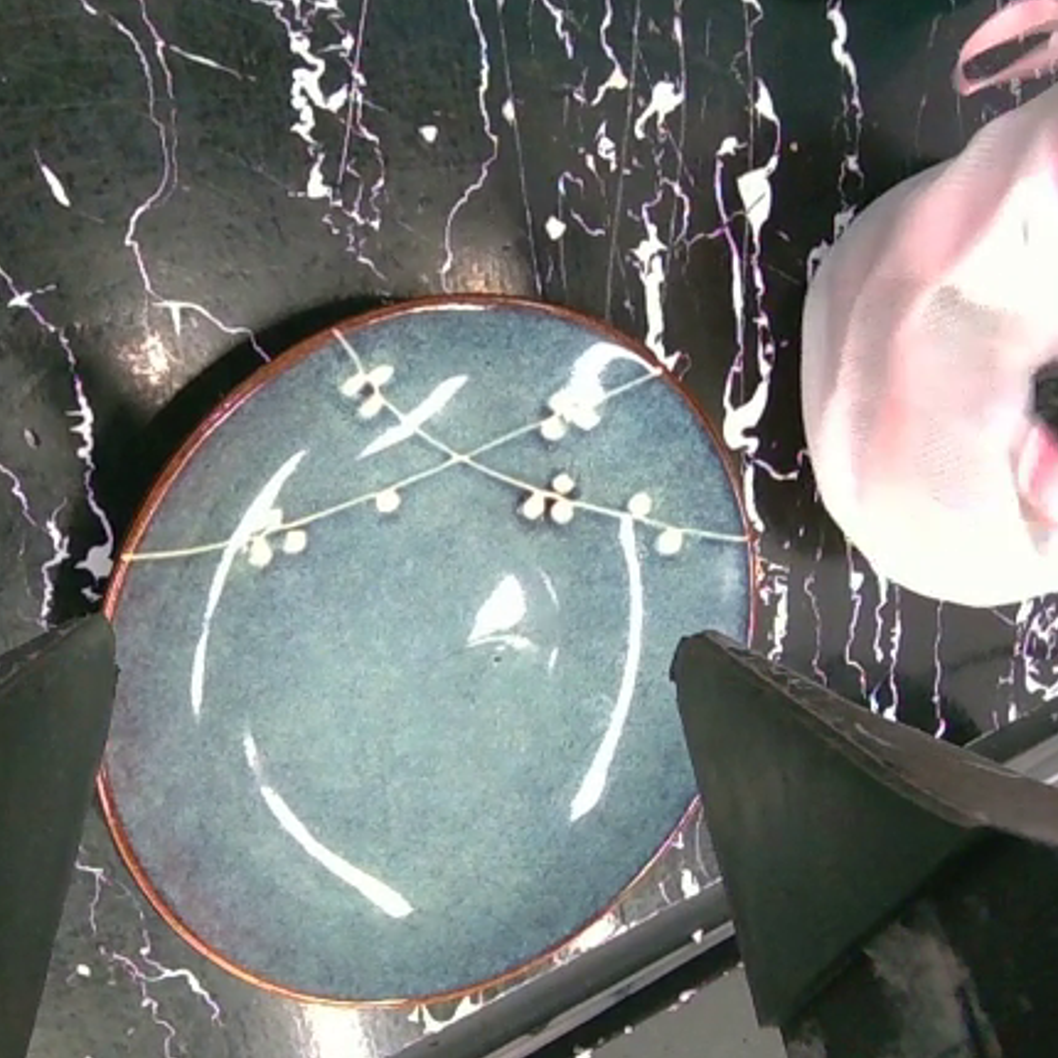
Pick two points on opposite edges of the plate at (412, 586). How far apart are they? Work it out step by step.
Actual span ≈ 20.8 cm
Opposite edges: (418, 999), (438, 301)
Apparent span = √((438 − 418)² + (999 − 301)²) = 698 px
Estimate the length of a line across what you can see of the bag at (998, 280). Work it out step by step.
Actual span ≈ 21.9 cm
Opposite edges: (998, 11), (998, 604)
Apparent span = 604 − 11 = 593 px
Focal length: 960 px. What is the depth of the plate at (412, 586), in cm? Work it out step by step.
Distance = focal length × actual span / apparent span = 960 × 20.8 / 698 = 28.6 cm
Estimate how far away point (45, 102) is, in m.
0.227
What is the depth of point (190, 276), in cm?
24.9
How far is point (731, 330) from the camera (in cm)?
32.6
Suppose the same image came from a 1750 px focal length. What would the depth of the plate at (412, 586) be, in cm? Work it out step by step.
Distance = focal length × actual span / apparent span = 1750 × 20.8 / 698 = 52.1 cm
